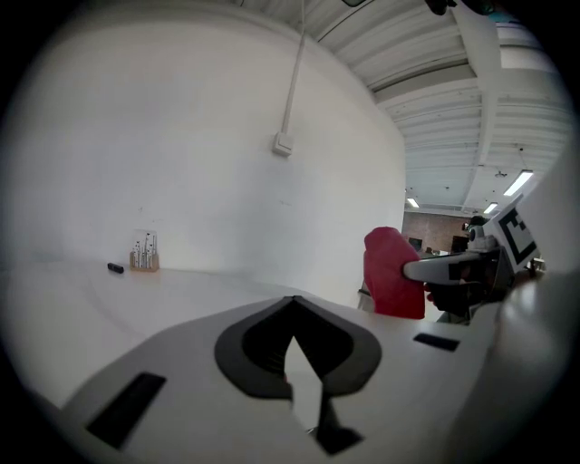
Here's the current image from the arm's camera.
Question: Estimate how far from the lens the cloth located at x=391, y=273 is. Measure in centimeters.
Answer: 17

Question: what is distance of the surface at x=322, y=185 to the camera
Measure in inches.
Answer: 28

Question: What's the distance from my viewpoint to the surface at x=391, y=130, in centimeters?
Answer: 120

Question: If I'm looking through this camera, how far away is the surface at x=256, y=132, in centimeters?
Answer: 50

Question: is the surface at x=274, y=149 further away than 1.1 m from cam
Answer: No.

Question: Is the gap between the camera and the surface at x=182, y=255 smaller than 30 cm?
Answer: No.

